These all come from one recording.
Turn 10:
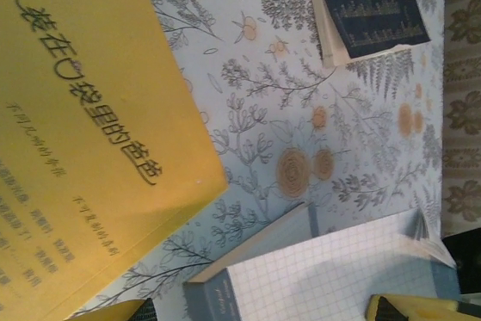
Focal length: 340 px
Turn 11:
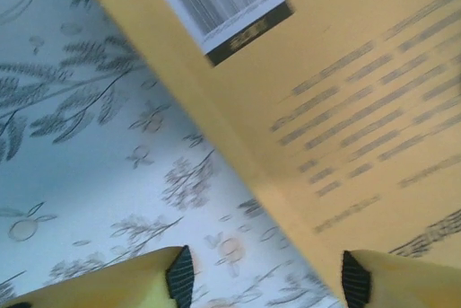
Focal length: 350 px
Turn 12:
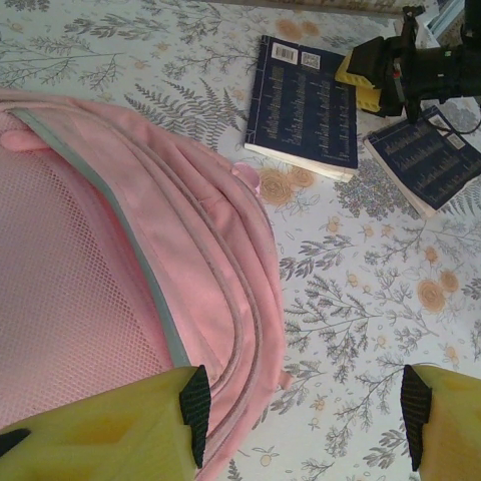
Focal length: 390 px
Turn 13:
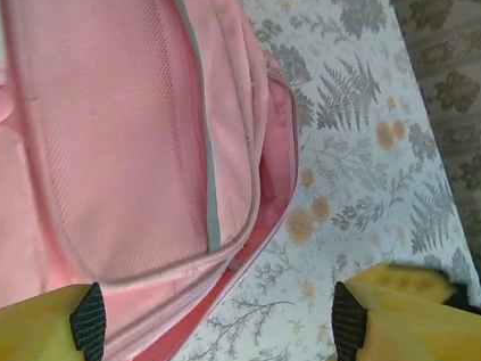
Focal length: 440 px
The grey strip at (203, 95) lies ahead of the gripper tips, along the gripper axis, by 20.3 centimeters.
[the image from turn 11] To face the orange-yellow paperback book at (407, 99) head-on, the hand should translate 4.6 centimeters right and 2.8 centimeters up.
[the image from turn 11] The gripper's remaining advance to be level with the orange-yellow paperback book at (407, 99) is 5.1 centimeters.
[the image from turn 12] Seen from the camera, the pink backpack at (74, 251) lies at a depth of 21.1 centimeters.
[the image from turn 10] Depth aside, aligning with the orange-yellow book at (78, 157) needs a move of 7.7 centimeters left and 2.4 centimeters up.
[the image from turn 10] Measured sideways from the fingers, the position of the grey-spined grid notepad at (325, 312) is 3.0 centimeters right.
